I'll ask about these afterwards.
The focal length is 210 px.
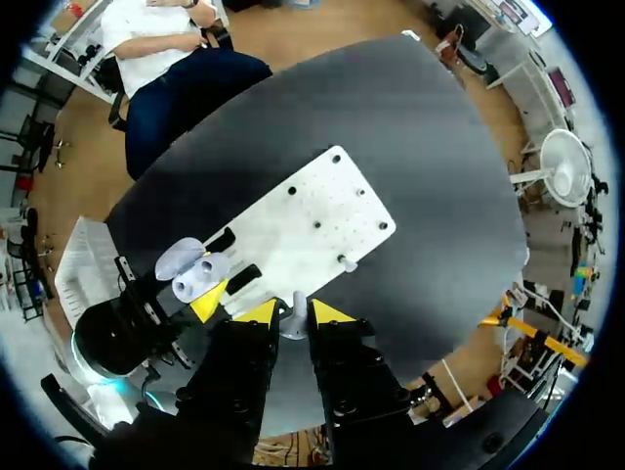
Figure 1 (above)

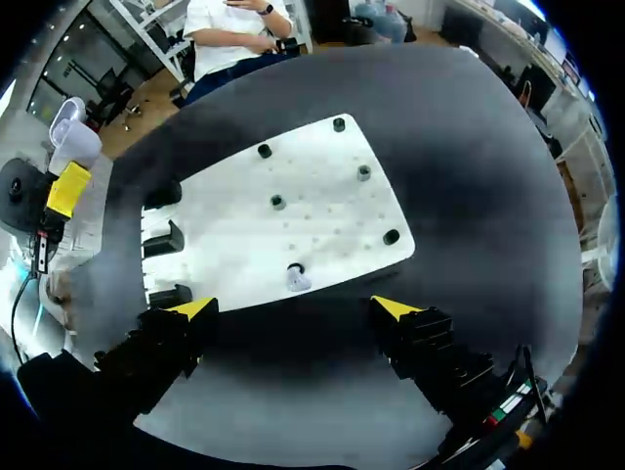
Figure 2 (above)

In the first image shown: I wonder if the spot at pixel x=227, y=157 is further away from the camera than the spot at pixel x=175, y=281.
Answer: Yes.
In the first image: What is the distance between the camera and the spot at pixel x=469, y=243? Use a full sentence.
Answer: Along the camera's viewing axis, the spot at pixel x=469, y=243 is 30.5 centimeters out.
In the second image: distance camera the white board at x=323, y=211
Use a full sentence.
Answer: Relative to the camera, the white board at x=323, y=211 sits at a depth of 17.6 centimeters.
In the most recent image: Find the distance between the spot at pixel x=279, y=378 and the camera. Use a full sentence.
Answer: Seen from the camera, the spot at pixel x=279, y=378 lies at a depth of 15.3 centimeters.
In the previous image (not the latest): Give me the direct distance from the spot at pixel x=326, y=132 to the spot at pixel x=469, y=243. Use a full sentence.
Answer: From the spot at pixel x=326, y=132 to the spot at pixel x=469, y=243 it is 34.2 centimeters.
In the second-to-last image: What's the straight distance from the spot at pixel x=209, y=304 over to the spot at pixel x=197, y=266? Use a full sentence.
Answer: Between the spot at pixel x=209, y=304 and the spot at pixel x=197, y=266, the distance is 3.7 centimeters.
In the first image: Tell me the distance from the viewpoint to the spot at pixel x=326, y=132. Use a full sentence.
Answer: The spot at pixel x=326, y=132 sits 29.9 centimeters from the camera.
